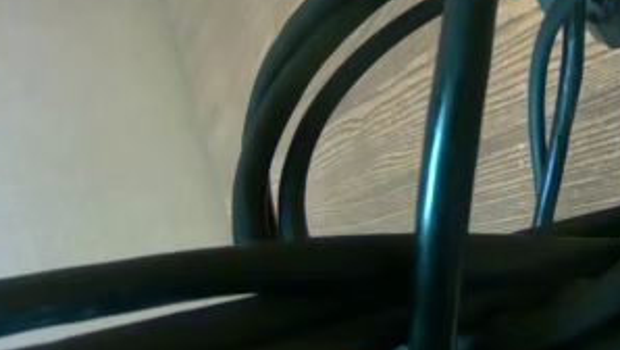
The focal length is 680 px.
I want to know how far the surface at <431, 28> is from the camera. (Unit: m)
0.453 m.
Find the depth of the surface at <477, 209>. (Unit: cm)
45.3 cm.
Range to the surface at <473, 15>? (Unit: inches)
2.8 in.
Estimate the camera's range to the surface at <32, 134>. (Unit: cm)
95.9 cm.
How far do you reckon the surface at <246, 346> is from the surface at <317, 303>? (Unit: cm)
1.0 cm.
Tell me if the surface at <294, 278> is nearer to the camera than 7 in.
Yes.
